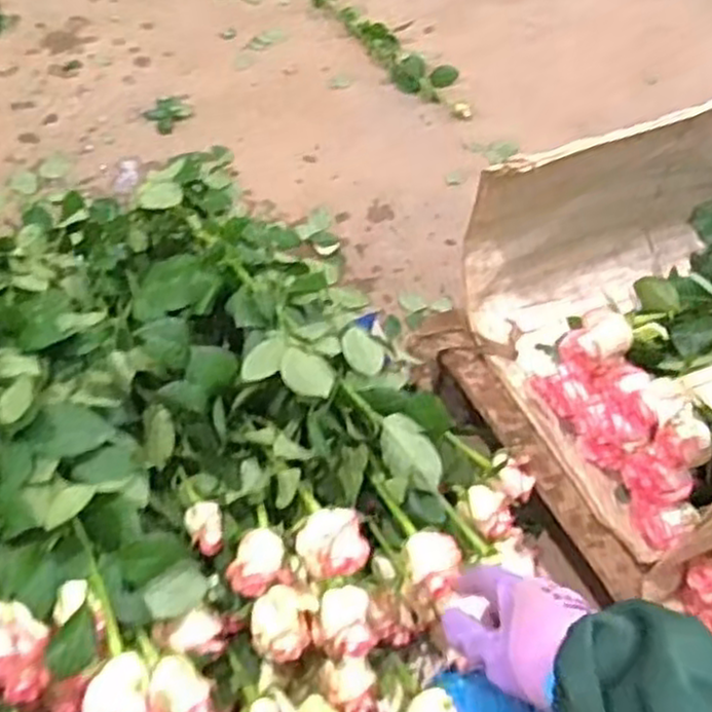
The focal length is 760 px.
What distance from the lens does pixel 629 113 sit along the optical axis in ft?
5.071

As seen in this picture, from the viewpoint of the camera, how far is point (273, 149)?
52.30 inches

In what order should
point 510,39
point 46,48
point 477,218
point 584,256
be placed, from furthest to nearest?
point 510,39 > point 46,48 > point 584,256 > point 477,218

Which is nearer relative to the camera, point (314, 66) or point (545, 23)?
point (314, 66)

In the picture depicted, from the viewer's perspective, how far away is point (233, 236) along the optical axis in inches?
36.59

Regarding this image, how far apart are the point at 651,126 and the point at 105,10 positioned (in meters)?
1.221

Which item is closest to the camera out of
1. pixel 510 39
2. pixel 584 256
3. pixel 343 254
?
pixel 584 256

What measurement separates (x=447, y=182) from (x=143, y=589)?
0.893 metres

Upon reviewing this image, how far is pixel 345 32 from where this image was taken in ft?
5.139

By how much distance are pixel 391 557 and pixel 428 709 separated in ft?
0.450

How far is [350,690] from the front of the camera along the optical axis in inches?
25.11

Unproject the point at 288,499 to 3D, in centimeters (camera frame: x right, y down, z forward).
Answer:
(-5.8, 12.3, 64.7)

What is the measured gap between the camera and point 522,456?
81.1 cm

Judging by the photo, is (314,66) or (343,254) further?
(314,66)

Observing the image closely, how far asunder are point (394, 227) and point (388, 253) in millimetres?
58

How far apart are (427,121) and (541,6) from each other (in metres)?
0.535

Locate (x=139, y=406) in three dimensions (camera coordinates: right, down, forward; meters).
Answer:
(-0.215, 0.050, 0.744)

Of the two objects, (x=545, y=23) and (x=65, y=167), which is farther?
(x=545, y=23)

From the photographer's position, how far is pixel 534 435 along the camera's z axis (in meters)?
0.839

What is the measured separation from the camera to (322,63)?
1.506 m

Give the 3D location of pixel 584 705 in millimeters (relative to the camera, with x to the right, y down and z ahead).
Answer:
(114, 175, 383)

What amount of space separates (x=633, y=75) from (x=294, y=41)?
0.725m

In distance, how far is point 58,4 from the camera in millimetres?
1574
